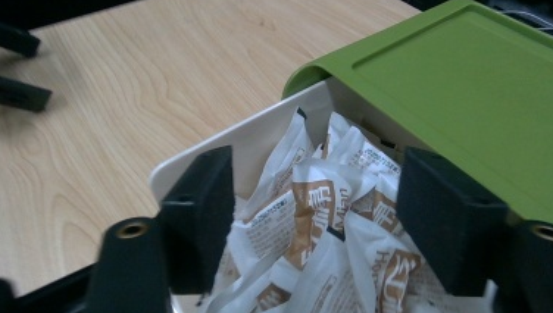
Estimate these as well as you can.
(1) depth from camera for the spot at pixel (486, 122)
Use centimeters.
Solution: 13.1 cm.
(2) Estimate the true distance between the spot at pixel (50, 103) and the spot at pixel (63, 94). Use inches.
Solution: That's roughly 0.6 in.
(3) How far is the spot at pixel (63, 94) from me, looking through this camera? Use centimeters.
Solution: Roughly 31.8 cm from the viewpoint.
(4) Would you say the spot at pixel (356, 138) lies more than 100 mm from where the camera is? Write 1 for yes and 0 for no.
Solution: 1
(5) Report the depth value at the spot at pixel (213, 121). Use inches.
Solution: It's about 11.8 in away.
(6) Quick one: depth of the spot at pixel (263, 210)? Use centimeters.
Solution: Roughly 14.8 cm.
